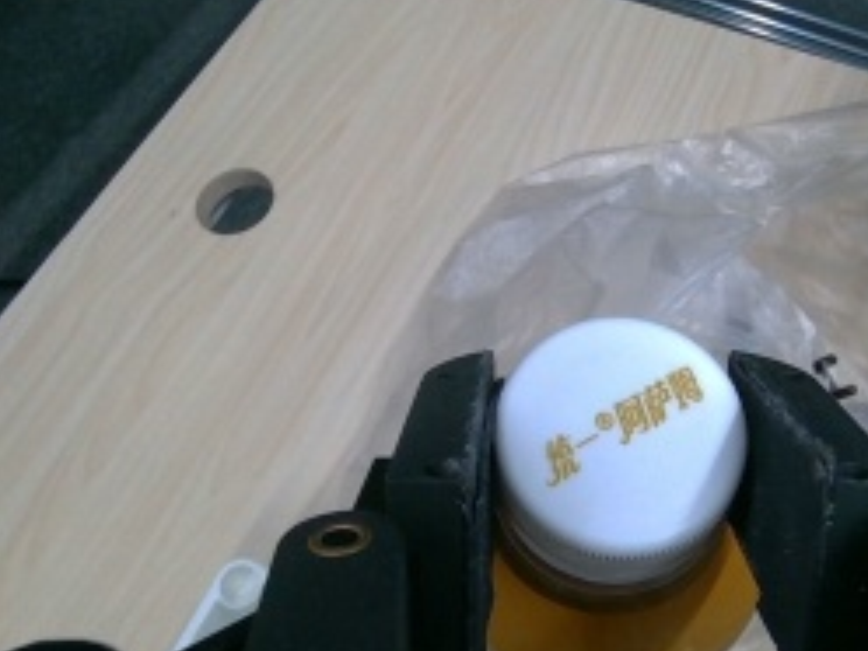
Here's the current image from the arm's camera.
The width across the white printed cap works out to 0.03 m.
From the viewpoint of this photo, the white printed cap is 0.09 m away.
